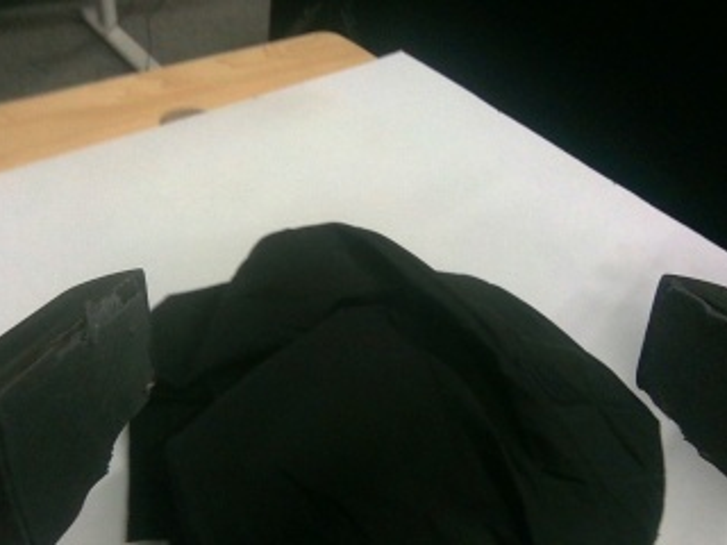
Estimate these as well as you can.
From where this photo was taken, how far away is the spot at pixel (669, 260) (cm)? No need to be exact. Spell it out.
Thirty-eight centimetres
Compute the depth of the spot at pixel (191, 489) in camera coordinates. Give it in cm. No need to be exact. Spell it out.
Fifteen centimetres
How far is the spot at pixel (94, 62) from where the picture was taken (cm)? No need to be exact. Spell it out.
One hundred forty-three centimetres
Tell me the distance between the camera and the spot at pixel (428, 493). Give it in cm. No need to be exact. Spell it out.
Sixteen centimetres
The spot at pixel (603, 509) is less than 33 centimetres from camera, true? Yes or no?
Yes
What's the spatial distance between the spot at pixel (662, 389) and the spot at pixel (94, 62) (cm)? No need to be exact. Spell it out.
One hundred seventy-two centimetres
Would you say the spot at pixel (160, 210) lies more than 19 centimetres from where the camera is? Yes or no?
Yes
